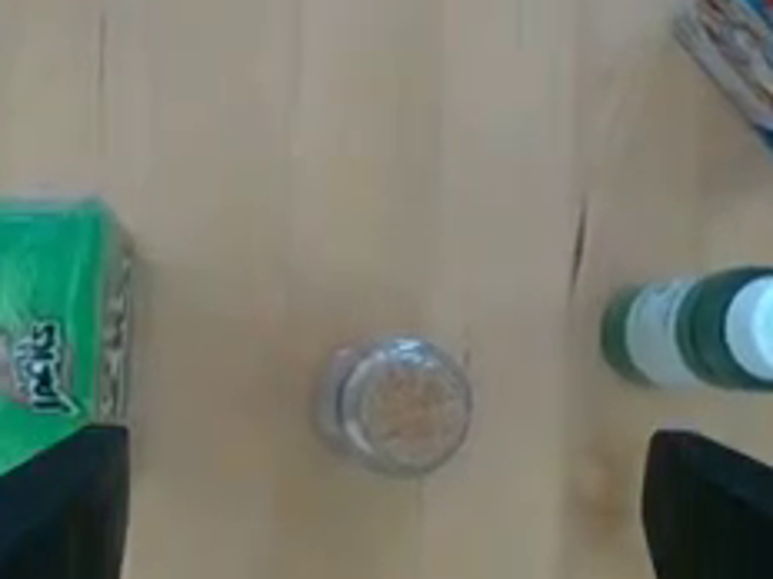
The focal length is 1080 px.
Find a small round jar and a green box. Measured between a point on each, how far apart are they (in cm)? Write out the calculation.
Small round jar: at (398, 400), depth ≈ 30.0 cm
Green box: at (14, 347), depth ≈ 22.4 cm
Difference across the image ≈ 8.9 cm
Depth difference = 30.0 − 22.4 = 7.6 cm
Straight-line distance = √(difference across the image² + depth difference²) = √(8.9² + 7.6²) = 11.7 cm
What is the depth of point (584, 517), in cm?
36.2
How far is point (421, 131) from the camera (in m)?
0.36
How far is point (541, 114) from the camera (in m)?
0.37
